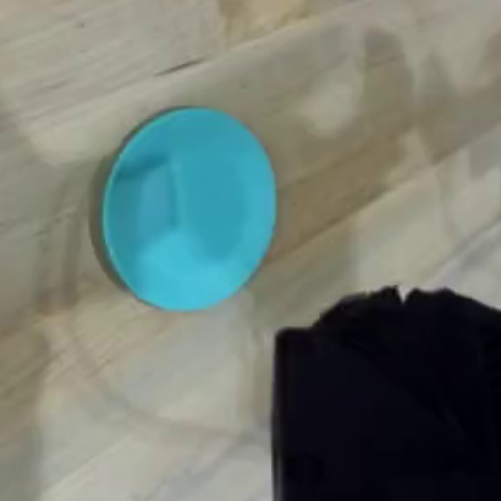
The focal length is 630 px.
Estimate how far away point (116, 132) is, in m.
0.327
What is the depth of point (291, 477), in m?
0.125
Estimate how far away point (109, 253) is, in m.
0.329
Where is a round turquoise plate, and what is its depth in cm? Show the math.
Pixel: (189, 196)
Edges: (189, 109), (189, 310)
Size in the image = 310 - 109 = 201 px
True size ≈ 11.4 cm
Distance from the camera = focal length * true size / size in the image = 630 * 11.4 / 201 = 35.7 cm
